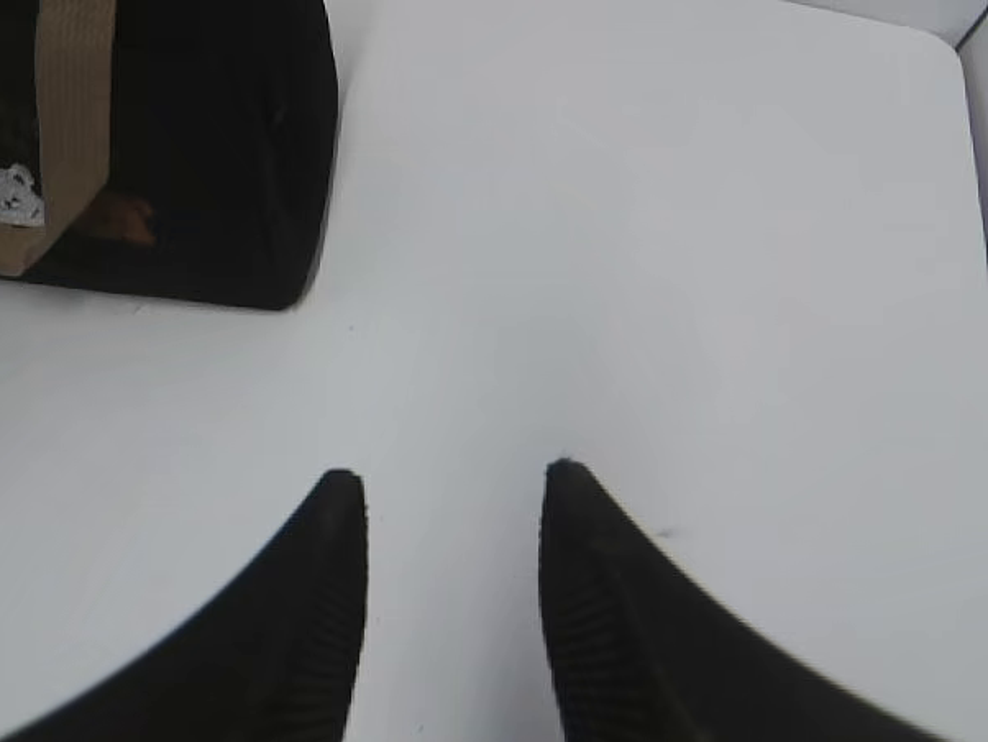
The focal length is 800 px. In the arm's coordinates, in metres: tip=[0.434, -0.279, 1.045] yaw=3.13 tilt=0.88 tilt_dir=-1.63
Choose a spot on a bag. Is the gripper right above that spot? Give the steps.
Bag: at (184, 150)
Going straight down, the gripper lands at: (415, 681)
Offset right in the image ≈ -0.101 m
Offset up in the image ≈ 0.203 m
Image right, in the arm's axes = (cos(yaw), sin(yaw)) = (cos(3.13), sin(3.13)) = (-1.000, 0.012)
Image up, in the arm's axes = (-sin(yaw), cos(yaw)) = (-0.012, -1.000)
Move = offset right × image right + offset up × image up = -0.101 × (-1.000, 0.012) + 0.203 × (-0.012, -1.000) = (0.099, -0.204) m
New position = tip + move = (0.434, -0.279) + (0.099, -0.204) = (0.533, -0.483) m
Length of the move = √(0.099² + (-0.204)²) = 0.227 m
Lined up (within 0.02 m)? 0.227 ≥ 0.02, so no
